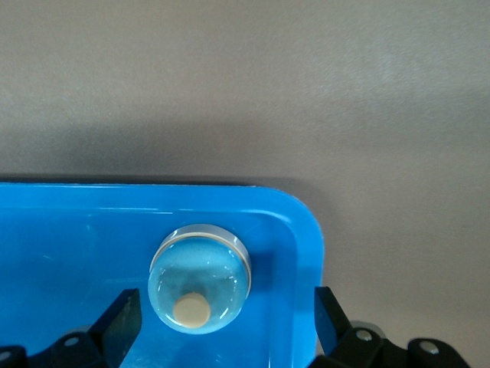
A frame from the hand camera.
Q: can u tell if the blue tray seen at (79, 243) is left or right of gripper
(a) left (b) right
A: a
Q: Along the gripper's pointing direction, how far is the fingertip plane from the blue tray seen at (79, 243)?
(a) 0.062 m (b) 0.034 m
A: b
